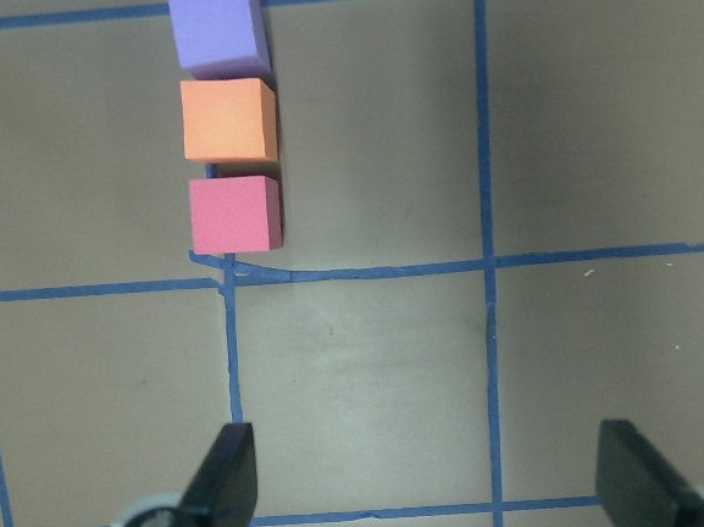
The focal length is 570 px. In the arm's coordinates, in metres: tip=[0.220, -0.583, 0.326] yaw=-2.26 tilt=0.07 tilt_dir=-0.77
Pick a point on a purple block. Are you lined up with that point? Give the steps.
Purple block: pixel (220, 33)
Where the gripper would land: (406, 284)
Error right in the image: about -0.129 m
Error up in the image: about 0.188 m
Image right, in the arm's axes = (cos(yaw), sin(yaw)) = (cos(-2.26), sin(-2.26)) = (-0.636, -0.772)
Image up, in the arm's axes = (-sin(yaw), cos(yaw)) = (0.772, -0.636)
Move = error right * image right + error up * image up = -0.129 * (-0.636, -0.772) + 0.188 * (0.772, -0.636) = (0.227, -0.020) m
New position = tip + move = (0.220, -0.583) + (0.227, -0.020) = (0.447, -0.603) m
Length of the move = sqrt(0.227^2 + (-0.020)^2) = 0.228 m
Lined up (within 0.02 m)? 0.228 >= 0.02, so no
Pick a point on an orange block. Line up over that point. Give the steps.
Orange block: pixel (227, 115)
Where the gripper would land: (406, 284)
Error right in the image: about -0.130 m
Error up in the image: about 0.135 m
Image right, in the arm's axes = (cos(yaw), sin(yaw)) = (cos(-2.26), sin(-2.26)) = (-0.636, -0.772)
Image up, in the arm's axes = (-sin(yaw), cos(yaw)) = (0.772, -0.636)
Move = error right * image right + error up * image up = -0.130 * (-0.636, -0.772) + 0.135 * (0.772, -0.636) = (0.187, 0.014) m
New position = tip + move = (0.220, -0.583) + (0.187, 0.014) = (0.407, -0.569) m
Length of the move = sqrt(0.187^2 + 0.014^2) = 0.188 m
Lined up before the move (within 0.02 m)? 0.188 >= 0.02, so no
